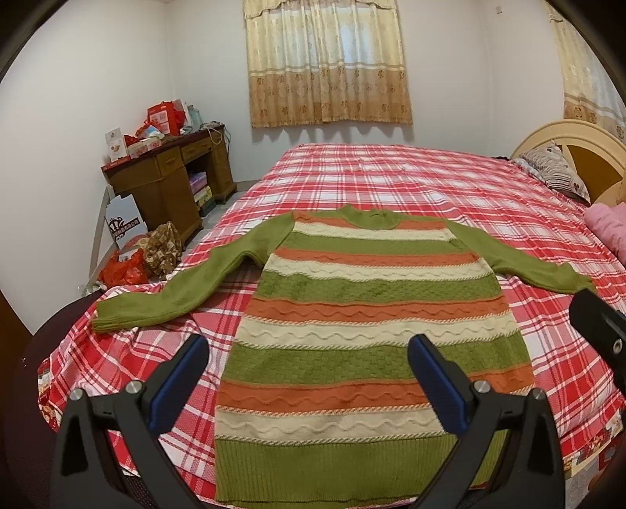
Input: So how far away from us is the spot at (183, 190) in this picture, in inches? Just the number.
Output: 58.3
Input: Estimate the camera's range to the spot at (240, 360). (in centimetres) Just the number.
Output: 25.5
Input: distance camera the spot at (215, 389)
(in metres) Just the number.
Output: 0.239
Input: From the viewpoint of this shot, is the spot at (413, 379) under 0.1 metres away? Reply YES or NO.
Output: NO
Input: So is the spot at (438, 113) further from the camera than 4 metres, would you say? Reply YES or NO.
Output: NO
